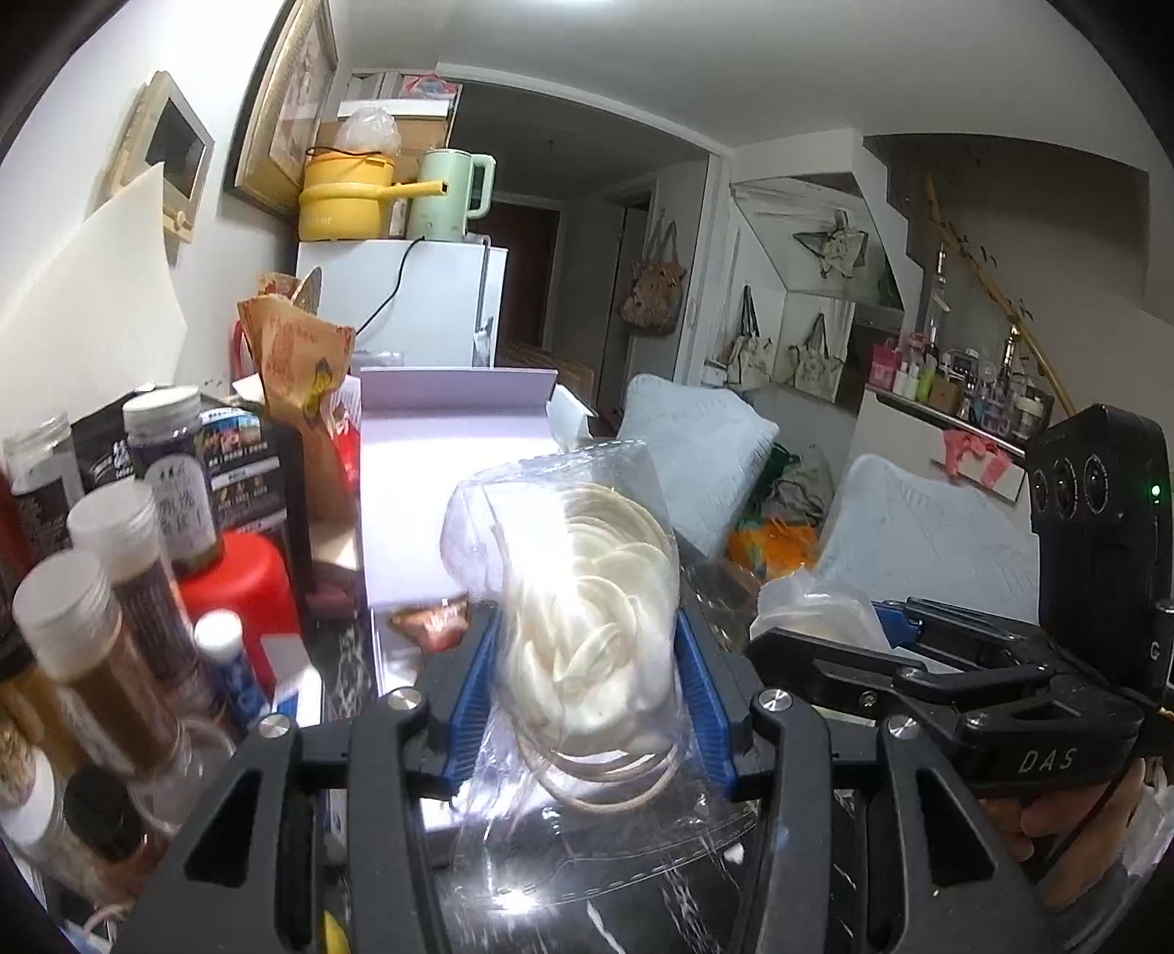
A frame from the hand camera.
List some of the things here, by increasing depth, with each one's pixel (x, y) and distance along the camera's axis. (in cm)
1. red plastic container: [250, 580], 23.5 cm
2. brown paper bag: [301, 358], 32.6 cm
3. yellow pot: [340, 199], 70.8 cm
4. light green kettle: [446, 217], 87.7 cm
5. white refrigerator: [444, 311], 96.2 cm
6. red plastic container: [886, 359], 148.3 cm

